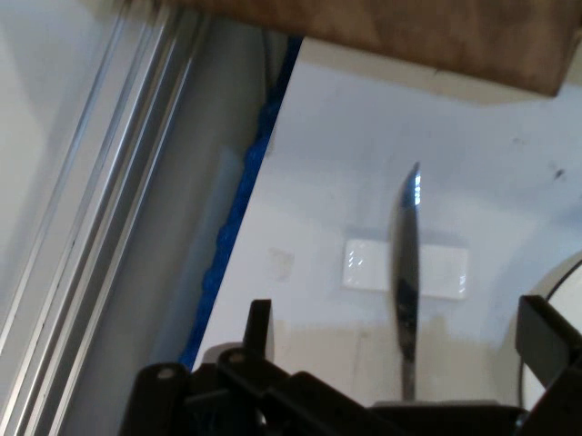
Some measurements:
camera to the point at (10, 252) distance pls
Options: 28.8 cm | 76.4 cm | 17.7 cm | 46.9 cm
46.9 cm

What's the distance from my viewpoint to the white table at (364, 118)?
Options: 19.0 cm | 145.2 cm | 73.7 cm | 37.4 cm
37.4 cm

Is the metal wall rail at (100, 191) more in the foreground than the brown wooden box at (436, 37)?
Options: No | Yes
No

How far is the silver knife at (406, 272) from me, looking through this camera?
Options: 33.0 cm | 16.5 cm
33.0 cm

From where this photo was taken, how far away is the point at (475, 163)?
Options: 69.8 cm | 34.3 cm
34.3 cm

